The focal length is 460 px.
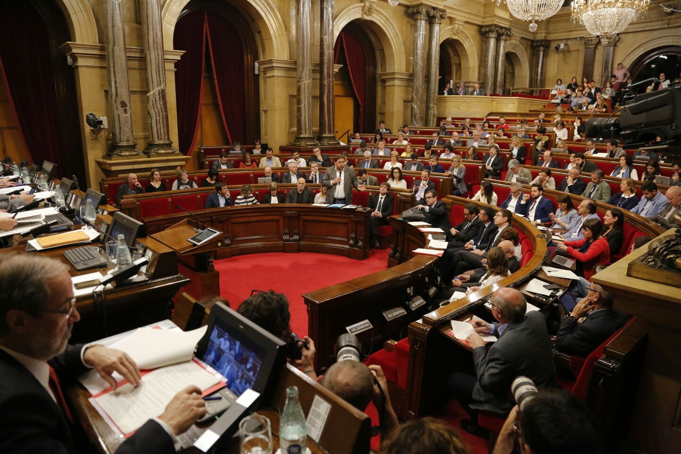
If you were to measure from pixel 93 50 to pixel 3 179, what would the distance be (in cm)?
385

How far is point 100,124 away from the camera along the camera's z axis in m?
8.42

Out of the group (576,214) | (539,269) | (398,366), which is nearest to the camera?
(398,366)

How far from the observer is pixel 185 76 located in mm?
10984

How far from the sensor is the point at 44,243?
9.89 feet

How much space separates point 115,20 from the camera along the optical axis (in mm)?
7977

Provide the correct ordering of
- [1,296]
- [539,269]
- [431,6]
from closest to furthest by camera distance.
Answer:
1. [1,296]
2. [539,269]
3. [431,6]

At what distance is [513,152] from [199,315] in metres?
8.91

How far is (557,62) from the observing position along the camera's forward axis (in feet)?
65.7

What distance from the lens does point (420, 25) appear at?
14.1 metres

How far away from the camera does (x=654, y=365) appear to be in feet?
6.87

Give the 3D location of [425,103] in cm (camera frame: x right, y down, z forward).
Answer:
(280, -403, 1499)

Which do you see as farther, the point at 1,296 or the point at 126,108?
the point at 126,108

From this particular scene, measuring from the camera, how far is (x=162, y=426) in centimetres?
116

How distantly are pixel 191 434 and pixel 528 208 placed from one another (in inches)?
235

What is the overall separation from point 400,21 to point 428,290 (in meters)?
12.2

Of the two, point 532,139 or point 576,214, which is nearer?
point 576,214

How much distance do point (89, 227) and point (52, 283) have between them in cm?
264

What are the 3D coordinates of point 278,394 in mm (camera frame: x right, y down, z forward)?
(-187, 505, 1379)

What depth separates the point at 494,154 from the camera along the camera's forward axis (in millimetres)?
9203

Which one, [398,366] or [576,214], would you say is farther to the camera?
[576,214]

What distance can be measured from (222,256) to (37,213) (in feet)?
9.41

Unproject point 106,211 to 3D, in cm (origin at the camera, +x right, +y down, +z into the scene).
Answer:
(-214, -14, 419)
